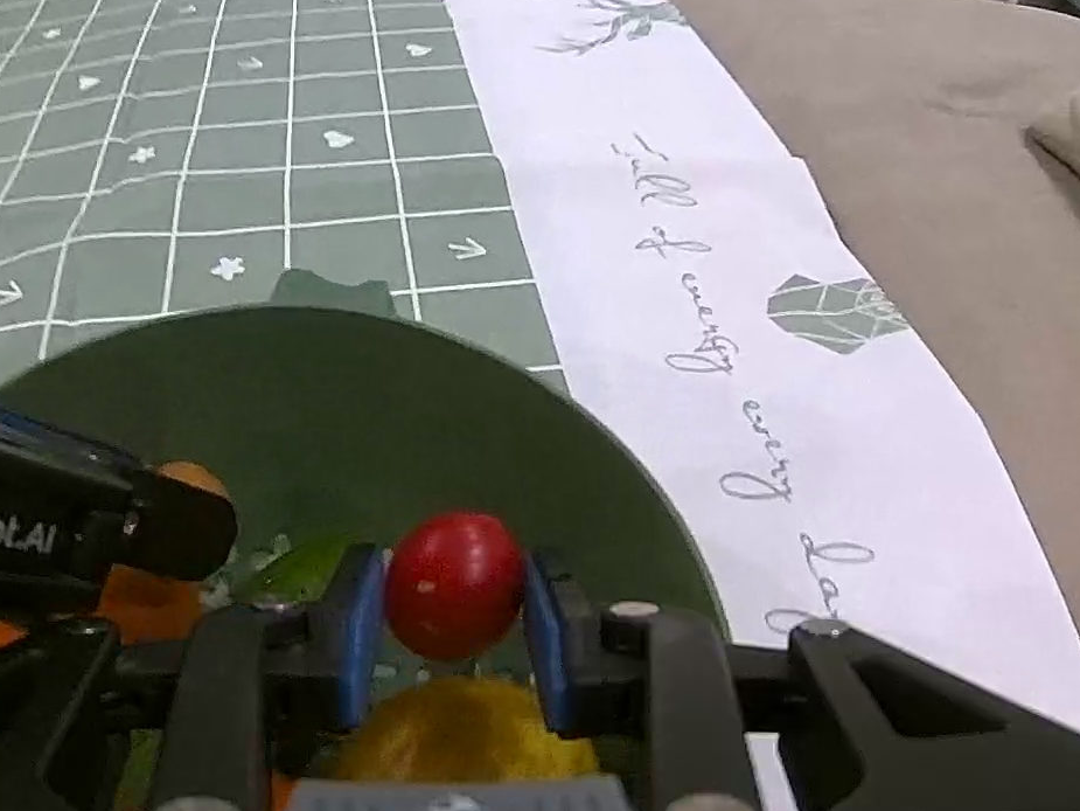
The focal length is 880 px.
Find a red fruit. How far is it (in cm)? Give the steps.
Position in the image: (454, 583)
Edges: (447, 664), (462, 511)
Apparent size = √((462 − 447)² + (664 − 511)²) = 154 px
True size ≈ 2.5 cm
Depth = focal length × true size ÷ apparent size = 880 × 2.5 ÷ 154 = 14.3 cm
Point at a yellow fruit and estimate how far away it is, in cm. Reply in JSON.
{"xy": [464, 728], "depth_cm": 16.5}
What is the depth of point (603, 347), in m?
0.323
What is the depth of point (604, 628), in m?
0.102
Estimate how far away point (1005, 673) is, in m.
0.224
